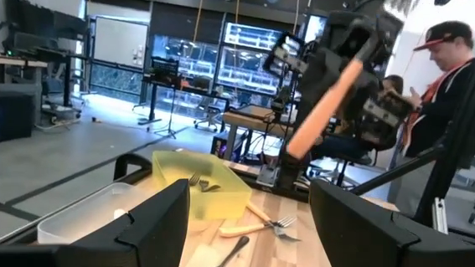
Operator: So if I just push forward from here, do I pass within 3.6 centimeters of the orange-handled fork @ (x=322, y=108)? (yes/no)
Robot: No
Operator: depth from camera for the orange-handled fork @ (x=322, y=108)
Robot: ~26.5 centimeters
